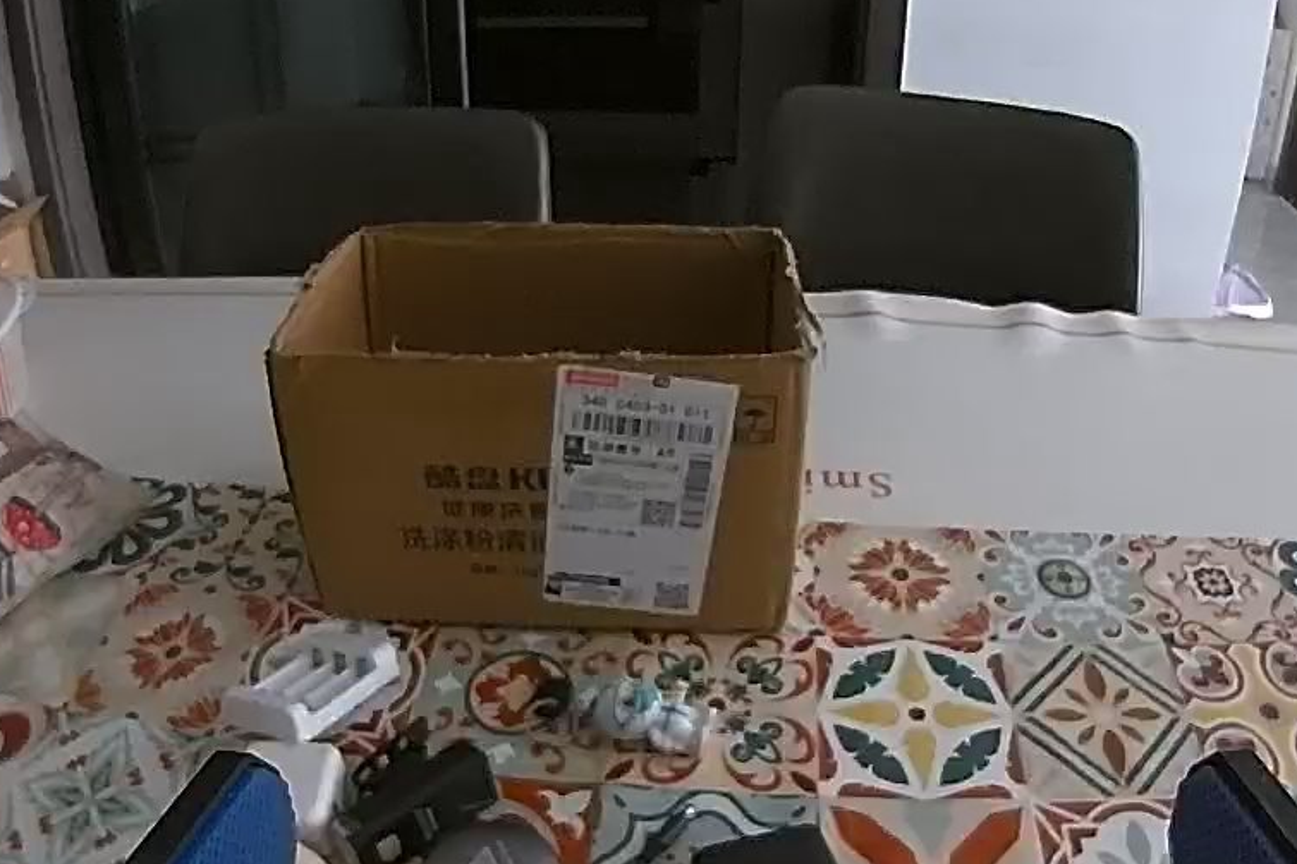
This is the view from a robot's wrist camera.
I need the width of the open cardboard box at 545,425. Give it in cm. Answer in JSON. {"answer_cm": 23.3}
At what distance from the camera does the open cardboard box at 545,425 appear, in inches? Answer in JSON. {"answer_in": 17.4}
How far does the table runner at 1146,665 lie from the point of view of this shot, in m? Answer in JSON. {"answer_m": 0.501}
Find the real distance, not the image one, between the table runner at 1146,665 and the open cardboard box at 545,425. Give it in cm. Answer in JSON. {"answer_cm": 31.8}
